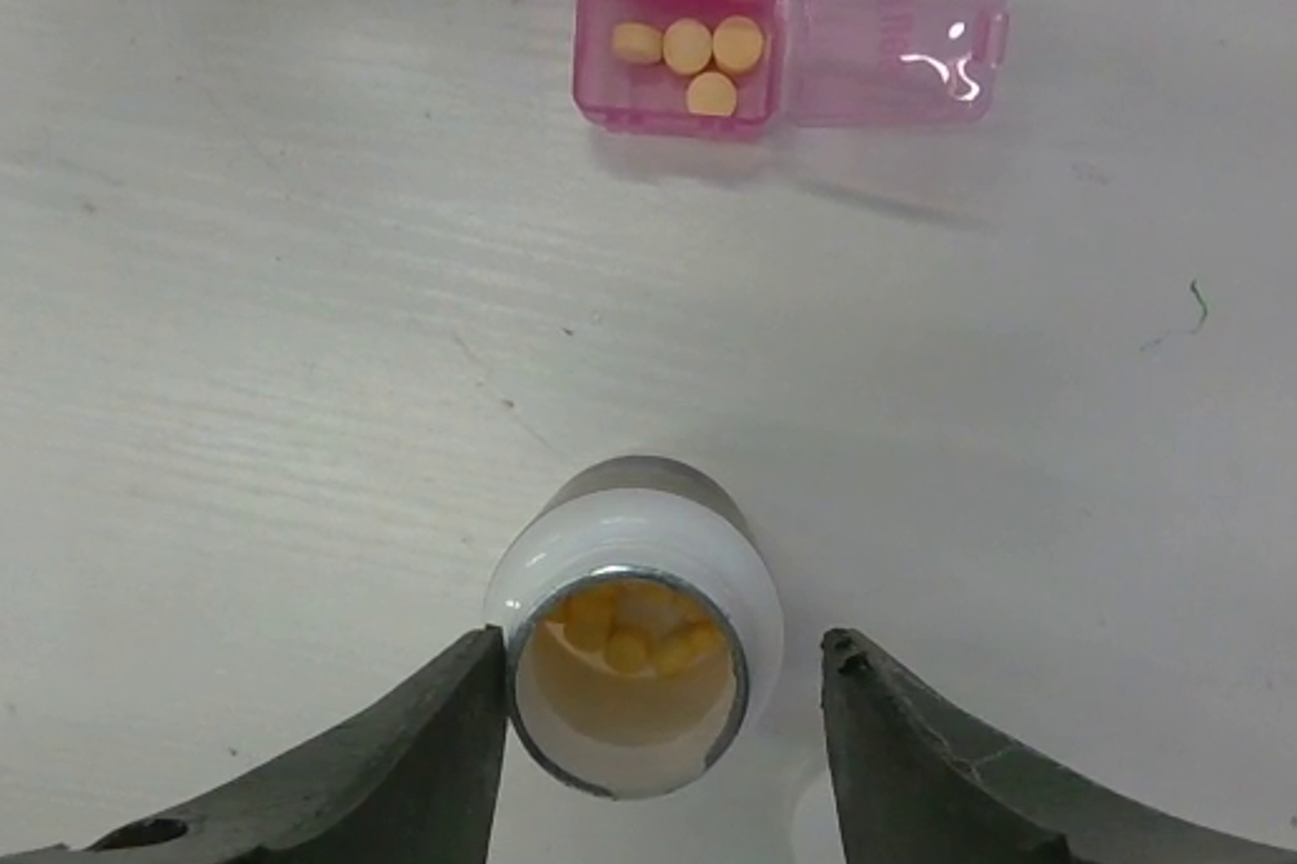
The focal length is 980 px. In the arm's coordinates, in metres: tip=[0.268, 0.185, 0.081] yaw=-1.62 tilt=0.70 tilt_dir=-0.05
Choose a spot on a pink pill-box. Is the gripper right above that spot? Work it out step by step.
Pink pill-box: pixel (880, 46)
Where the gripper would land: (664, 649)
Error right in the picture ~ 0.038 m
Error up in the picture ~ 0.098 m
Picture right, in the arm's axes = (cos(yaw), sin(yaw)) = (cos(-1.62), sin(-1.62)) = (-0.049, -0.999)
Picture up, in the arm's axes = (-sin(yaw), cos(yaw)) = (0.999, -0.049)
Move = error right * picture right + error up * picture up = 0.038 * (-0.049, -0.999) + 0.098 * (0.999, -0.049) = (0.096, -0.043) m
Goal = tip + move = (0.268, 0.185) + (0.096, -0.043) = (0.364, 0.142) m
Length of the move = sqrt(0.096**2 + (-0.043)**2) = 0.105 m
Lined up (within 0.02 m)? 0.105 >= 0.02, so no
